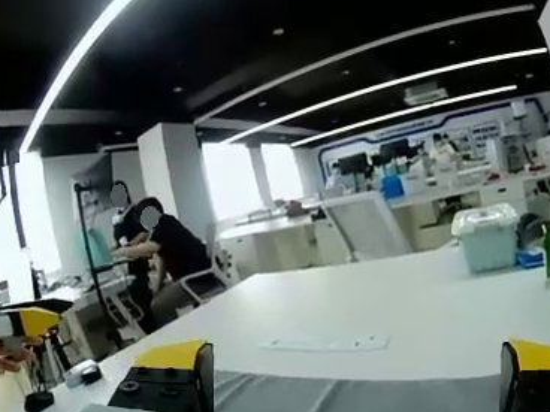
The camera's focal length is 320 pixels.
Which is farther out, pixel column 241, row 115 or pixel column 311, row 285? Pixel column 241, row 115
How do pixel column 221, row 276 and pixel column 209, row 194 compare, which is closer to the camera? Pixel column 221, row 276
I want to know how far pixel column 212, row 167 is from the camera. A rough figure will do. 577cm
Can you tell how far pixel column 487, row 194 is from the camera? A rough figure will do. 221cm
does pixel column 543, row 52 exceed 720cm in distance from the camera Nope
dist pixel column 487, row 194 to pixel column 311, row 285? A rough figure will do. 207cm
